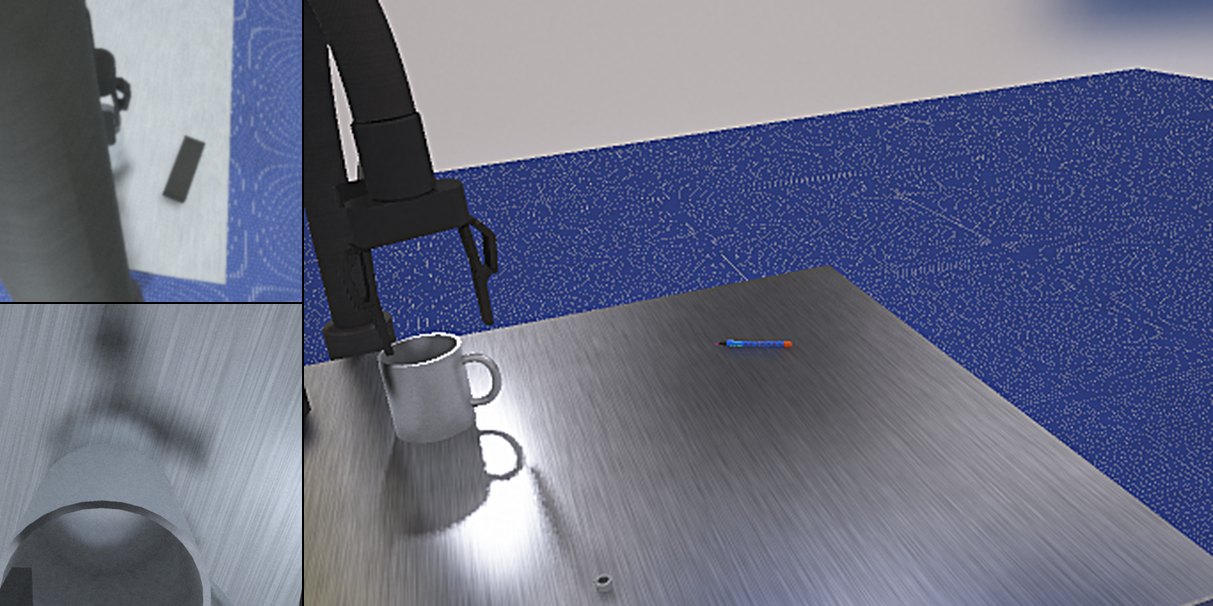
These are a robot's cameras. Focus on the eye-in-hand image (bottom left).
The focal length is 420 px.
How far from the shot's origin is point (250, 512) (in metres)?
0.256

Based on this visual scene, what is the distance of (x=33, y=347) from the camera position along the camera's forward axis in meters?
0.221

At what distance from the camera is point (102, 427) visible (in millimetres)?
235

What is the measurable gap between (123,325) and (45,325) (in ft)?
0.135

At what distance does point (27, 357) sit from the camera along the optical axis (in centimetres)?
22.2

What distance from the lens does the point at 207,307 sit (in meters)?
0.224

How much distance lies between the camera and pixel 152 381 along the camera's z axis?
0.758 ft

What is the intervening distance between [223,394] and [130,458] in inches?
2.55

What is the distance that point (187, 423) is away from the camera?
0.784ft

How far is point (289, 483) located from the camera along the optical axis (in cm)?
25.4

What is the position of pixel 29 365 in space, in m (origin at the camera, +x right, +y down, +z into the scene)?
(-0.066, -0.049, 0.223)

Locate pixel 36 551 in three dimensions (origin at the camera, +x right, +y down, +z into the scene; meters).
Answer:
(-0.063, 0.053, 0.224)

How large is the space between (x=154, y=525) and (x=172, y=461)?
0.040 m

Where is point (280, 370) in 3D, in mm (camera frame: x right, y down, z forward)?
(71, -47, 236)

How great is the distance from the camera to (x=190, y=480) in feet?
0.813
